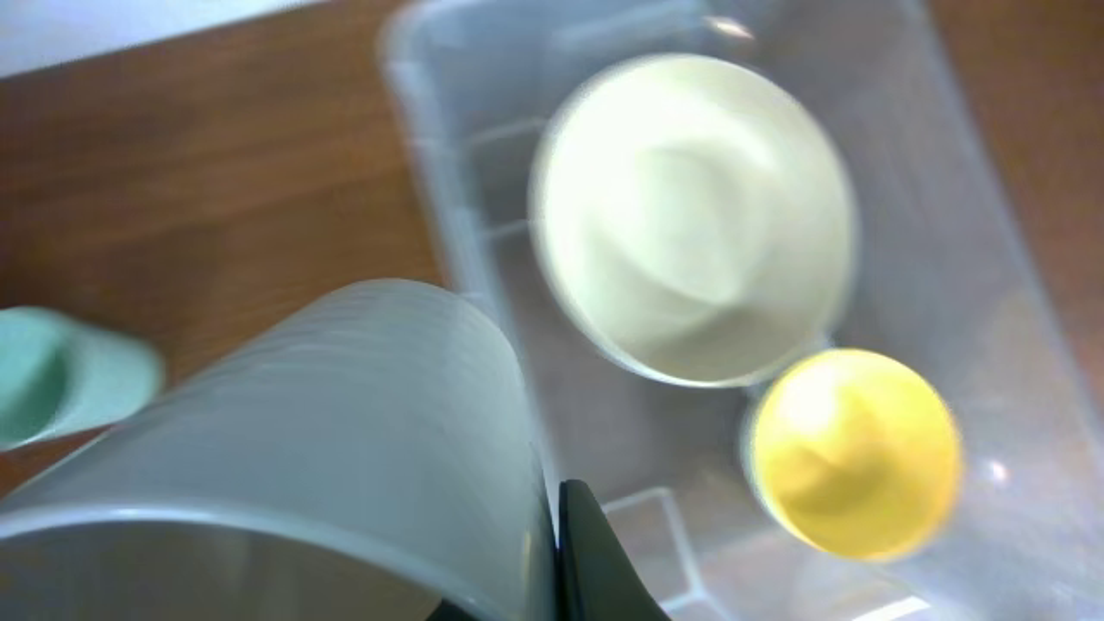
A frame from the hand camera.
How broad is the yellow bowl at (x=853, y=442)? 12.0 cm
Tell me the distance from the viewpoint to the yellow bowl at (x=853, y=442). 37.0 cm
